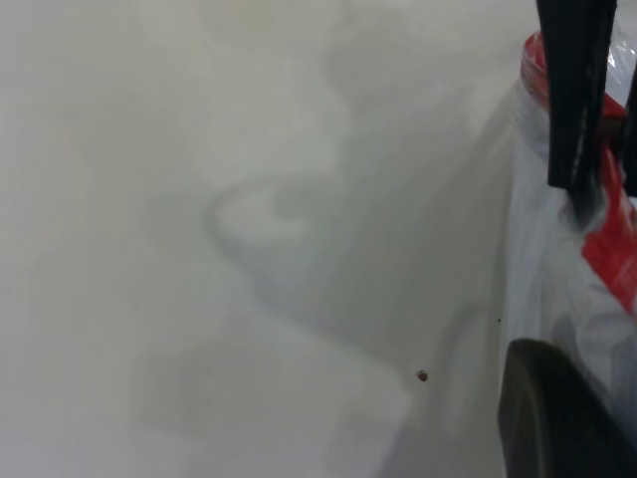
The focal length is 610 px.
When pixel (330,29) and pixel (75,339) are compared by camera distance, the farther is pixel (330,29).
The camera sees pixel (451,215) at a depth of 28.5 cm.
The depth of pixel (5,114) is 31.0 cm.
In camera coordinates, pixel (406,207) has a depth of 28.6 cm.
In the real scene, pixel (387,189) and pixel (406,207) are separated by 1.3 cm, point to point.
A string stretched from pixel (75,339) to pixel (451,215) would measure 17.3 cm.
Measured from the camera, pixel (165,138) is 30.5 cm away.
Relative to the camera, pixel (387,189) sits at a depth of 29.1 cm.
